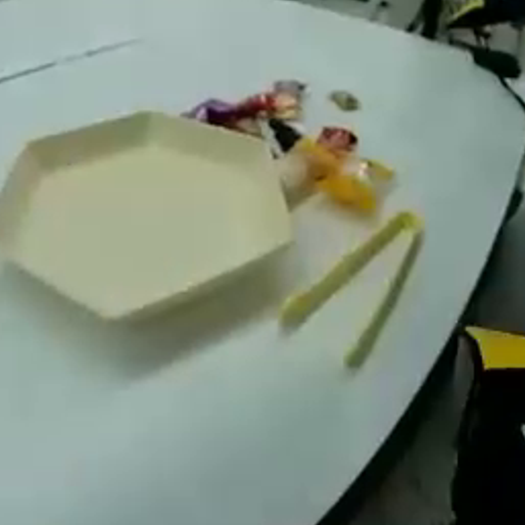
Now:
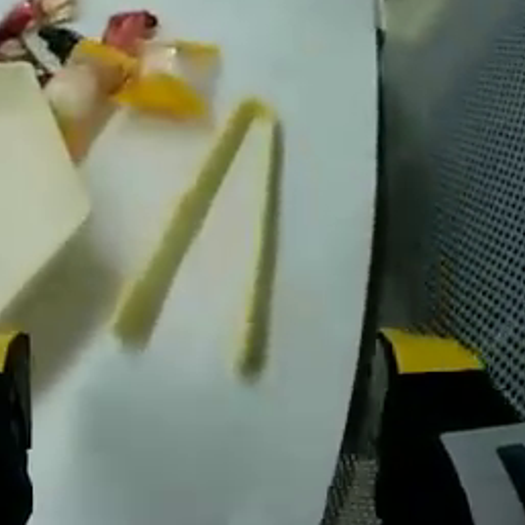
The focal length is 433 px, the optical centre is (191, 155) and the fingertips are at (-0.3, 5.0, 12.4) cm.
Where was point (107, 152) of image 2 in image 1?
[304, 215]
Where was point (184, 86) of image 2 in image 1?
[365, 191]
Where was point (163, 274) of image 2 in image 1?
[319, 296]
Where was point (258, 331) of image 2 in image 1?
[365, 347]
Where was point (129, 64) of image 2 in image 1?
[333, 164]
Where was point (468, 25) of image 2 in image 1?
out of view
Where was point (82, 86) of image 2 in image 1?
[298, 169]
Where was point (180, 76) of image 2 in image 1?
[365, 183]
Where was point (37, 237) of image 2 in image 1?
[242, 248]
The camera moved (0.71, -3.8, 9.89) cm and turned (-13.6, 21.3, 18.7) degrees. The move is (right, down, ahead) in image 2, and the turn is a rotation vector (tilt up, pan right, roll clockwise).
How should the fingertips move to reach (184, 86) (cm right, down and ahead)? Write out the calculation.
Match in image 1: (365, 191)
Lens distortion: too large to triangulate
Estimated depth ≈ 23.4 cm
Right of the camera = (x − centre x) × depth ÷ focal length = (184 − 191) × 23.4 ÷ 433 = -0.4 cm
Down from the camera = (y − centre y) × depth ÷ focal length = (86 − 155) × 23.4 ÷ 433 = -3.7 cm
Offset = (right, down, depth) − fingertips = (-0.4, -3.7, 23.4) − (-0.3, 5.0, 12.4) = (-0.1, -8.7, 11.0) cm
Would the fingertips close on that exact spot? no
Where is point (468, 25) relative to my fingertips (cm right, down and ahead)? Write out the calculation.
Match in image 1: out of view, so can't triangulate
Estimated depth ≈ 21.7 cm
Right of the camera ≈ 17.0 cm
Down from the camera ≈ -8.0 cm
Offset = (right, down, depth) − fingertips = (17.0, -8.0, 21.7) − (-0.3, 5.0, 12.4) = (17.3, -13.0, 9.3) cm
Would the fingertips close on that exact spot? no
